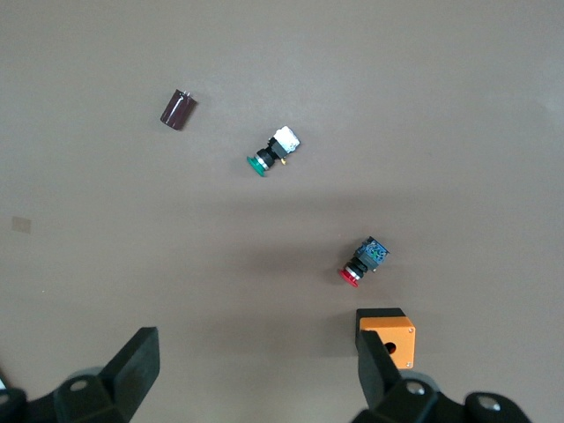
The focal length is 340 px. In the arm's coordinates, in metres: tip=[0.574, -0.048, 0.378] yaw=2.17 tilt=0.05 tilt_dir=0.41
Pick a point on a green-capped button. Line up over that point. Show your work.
Green-capped button: at (273, 152)
Spot straight below the gripper: (277, 211)
Error right in the picture ≈ -0.004 m
Error up in the picture ≈ 0.092 m
Picture right, in the arm's axes = (cos(yaw), sin(yaw)) = (cos(2.17), sin(2.17)) = (-0.564, 0.826)
Picture up, in the arm's axes = (-sin(yaw), cos(yaw)) = (-0.826, -0.564)
Move = error right * picture right + error up * picture up = -0.004 * (-0.564, 0.826) + 0.092 * (-0.826, -0.564) = (-0.074, -0.055) m
Goal = tip + move = (0.574, -0.048) + (-0.074, -0.055) = (0.500, -0.103) m
Distance to move = sqrt((-0.074)^2 + (-0.055)^2) = 0.092 m
Lined up before moving (within 0.02 m)? 0.092 >= 0.02, so no
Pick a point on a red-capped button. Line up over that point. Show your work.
Red-capped button: at (364, 262)
Spot straight below the gripper: (277, 211)
Error right in the picture ≈ 0.134 m
Error up in the picture ≈ -0.077 m
Picture right, in the arm's axes = (cos(yaw), sin(yaw)) = (cos(2.17), sin(2.17)) = (-0.564, 0.826)
Picture up, in the arm's axes = (-sin(yaw), cos(yaw)) = (-0.826, -0.564)
Move = error right * picture right + error up * picture up = 0.134 * (-0.564, 0.826) + (-0.077) * (-0.826, -0.564) = (-0.012, 0.154) m
Goal = tip + move = (0.574, -0.048) + (-0.012, 0.154) = (0.562, 0.106) m
Distance to move = sqrt((-0.012)^2 + 0.154^2) = 0.154 m
Lined up before moving (within 0.02 m)? 0.154 >= 0.02, so no
